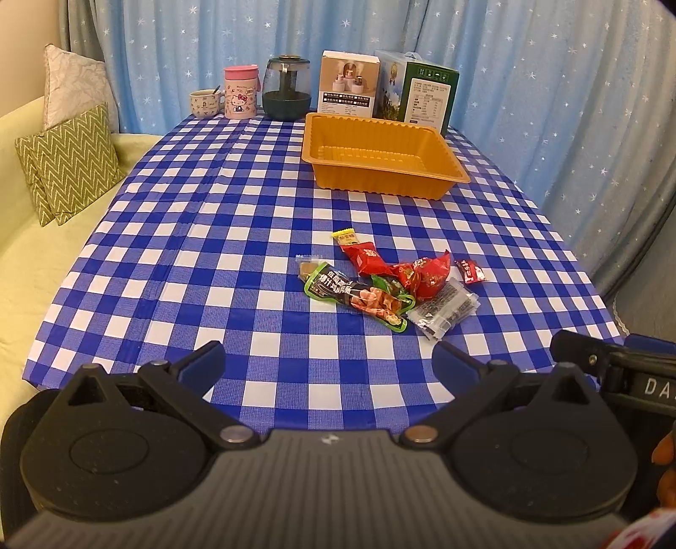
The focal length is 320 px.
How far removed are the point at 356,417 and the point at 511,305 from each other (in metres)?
0.25

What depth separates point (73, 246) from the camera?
792 millimetres

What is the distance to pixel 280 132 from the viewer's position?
675 mm

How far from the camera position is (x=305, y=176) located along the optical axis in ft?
1.74

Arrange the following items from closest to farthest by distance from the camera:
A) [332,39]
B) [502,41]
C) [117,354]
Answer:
1. [117,354]
2. [502,41]
3. [332,39]

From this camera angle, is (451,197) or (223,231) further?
(451,197)

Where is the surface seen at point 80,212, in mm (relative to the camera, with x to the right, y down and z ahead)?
(-961, -211, 926)

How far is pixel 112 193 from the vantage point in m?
1.02

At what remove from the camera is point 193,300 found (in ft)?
1.06

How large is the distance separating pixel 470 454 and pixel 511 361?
1.024 ft

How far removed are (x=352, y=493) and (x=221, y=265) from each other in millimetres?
348

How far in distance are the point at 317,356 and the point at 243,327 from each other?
80 mm

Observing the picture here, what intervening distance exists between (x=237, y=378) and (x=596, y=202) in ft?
4.27

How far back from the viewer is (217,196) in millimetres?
465

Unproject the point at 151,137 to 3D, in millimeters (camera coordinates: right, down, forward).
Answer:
(-722, -529, 1061)

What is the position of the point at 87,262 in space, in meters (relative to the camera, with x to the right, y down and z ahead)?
(-0.328, -0.006, 0.336)

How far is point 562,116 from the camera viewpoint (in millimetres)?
778

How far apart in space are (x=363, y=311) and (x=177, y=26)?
121.0cm

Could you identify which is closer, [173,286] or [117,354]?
[117,354]

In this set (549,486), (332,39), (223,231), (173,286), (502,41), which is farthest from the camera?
(332,39)

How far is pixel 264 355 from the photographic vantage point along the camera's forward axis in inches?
11.25

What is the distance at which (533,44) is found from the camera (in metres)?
0.63

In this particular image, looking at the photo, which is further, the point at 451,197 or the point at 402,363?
the point at 451,197
